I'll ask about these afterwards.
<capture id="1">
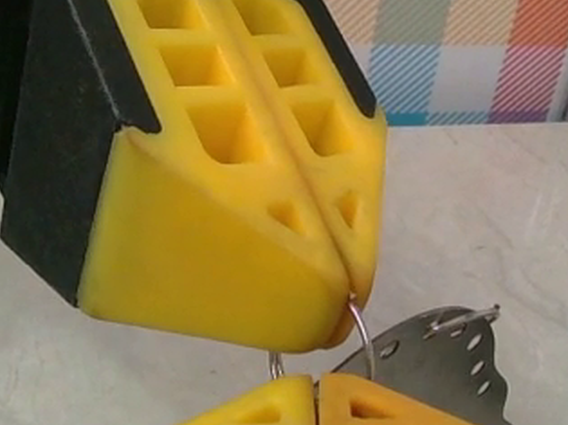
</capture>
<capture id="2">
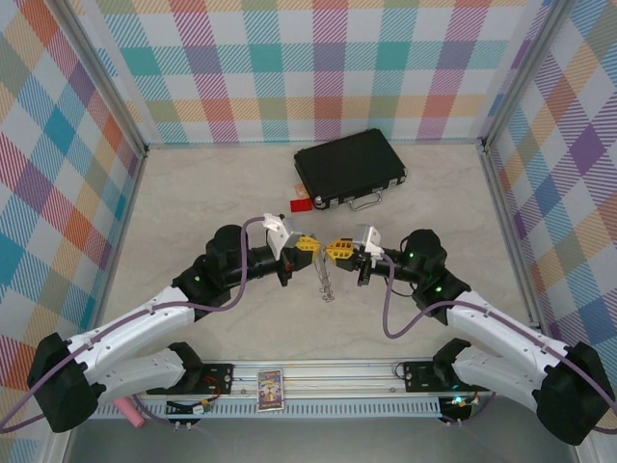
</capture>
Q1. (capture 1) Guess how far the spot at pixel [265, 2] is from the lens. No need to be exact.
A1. That's 120 mm.

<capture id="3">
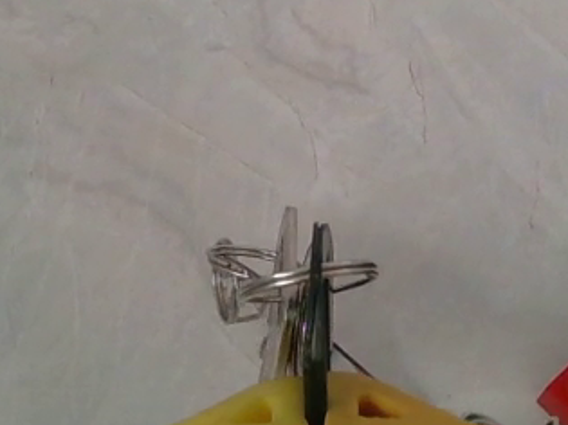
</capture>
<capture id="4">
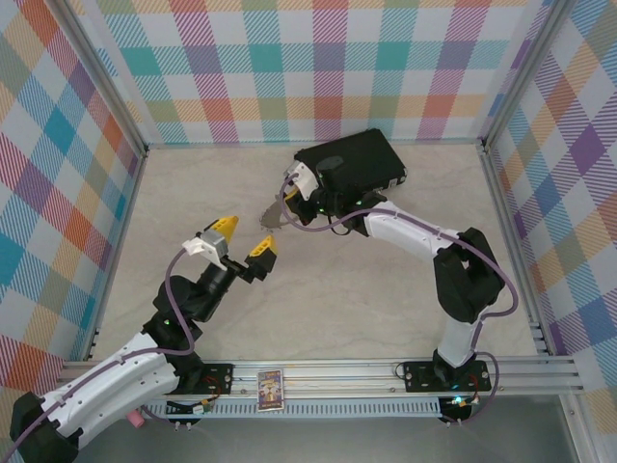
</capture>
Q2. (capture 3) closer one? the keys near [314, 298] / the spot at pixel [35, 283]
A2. It's the keys near [314, 298].

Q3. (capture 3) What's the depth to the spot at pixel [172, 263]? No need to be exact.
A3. I'd say 316 mm.

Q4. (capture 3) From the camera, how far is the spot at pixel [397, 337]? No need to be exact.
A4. It's 290 mm away.

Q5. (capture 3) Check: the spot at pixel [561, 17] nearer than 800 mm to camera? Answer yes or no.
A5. yes

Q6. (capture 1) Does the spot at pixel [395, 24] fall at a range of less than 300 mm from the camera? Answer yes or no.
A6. no

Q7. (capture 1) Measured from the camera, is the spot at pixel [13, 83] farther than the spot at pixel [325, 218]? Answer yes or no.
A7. yes

